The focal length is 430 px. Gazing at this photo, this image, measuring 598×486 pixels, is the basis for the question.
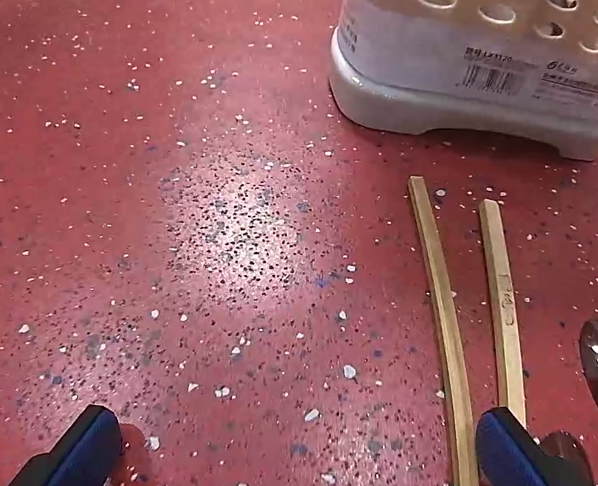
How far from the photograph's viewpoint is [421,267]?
14.8 centimetres

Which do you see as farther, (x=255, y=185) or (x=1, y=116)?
(x=1, y=116)

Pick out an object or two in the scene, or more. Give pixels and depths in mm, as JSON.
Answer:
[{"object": "red speckled table", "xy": [154, 228], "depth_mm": 151}]

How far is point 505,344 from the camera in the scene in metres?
0.13

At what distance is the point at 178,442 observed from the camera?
0.359 feet

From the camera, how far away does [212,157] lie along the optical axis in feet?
0.57

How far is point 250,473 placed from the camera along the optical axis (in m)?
0.11

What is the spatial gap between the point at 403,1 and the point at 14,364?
0.19 meters

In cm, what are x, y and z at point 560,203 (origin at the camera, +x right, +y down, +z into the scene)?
(12.2, -2.1, 17.4)

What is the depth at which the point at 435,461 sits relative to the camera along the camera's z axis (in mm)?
109

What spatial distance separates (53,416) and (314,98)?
175 mm

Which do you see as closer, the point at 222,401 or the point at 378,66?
the point at 222,401

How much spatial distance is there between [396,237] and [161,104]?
0.13 meters

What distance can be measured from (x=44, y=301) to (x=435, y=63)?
0.576 ft

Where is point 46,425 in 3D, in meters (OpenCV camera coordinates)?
(-0.079, 0.055, 0.108)

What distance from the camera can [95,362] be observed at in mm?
121

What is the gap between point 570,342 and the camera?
0.13m

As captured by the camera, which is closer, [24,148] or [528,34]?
[528,34]
